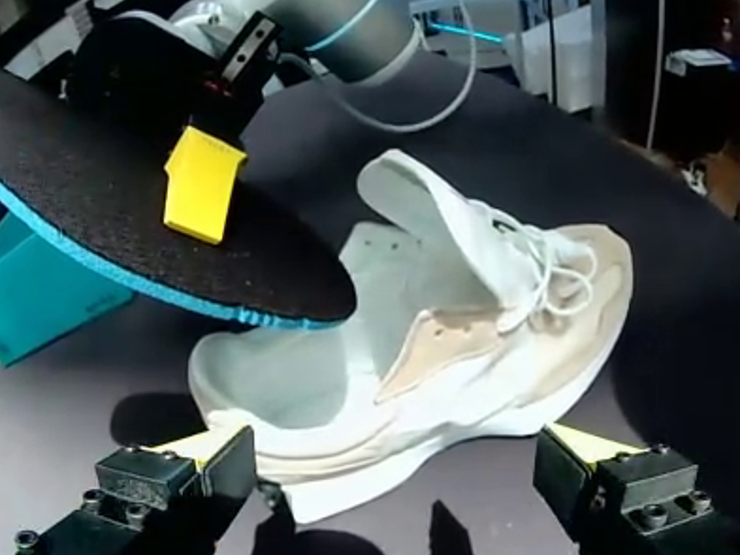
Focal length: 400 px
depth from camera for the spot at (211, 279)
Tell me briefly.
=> Along the camera's viewing axis, the spot at (211, 279) is 10.9 cm out.
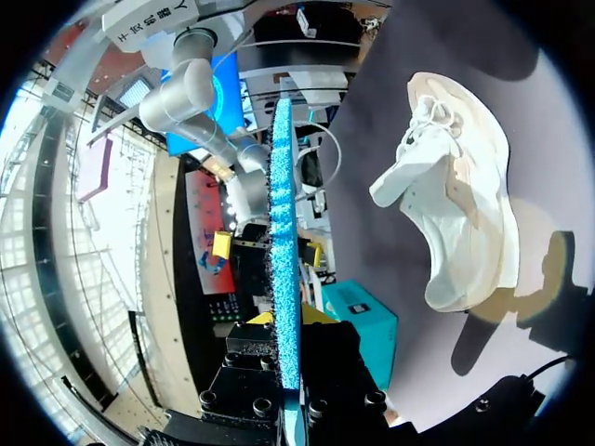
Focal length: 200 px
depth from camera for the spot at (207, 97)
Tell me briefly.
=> Along the camera's viewing axis, the spot at (207, 97) is 33.7 cm out.
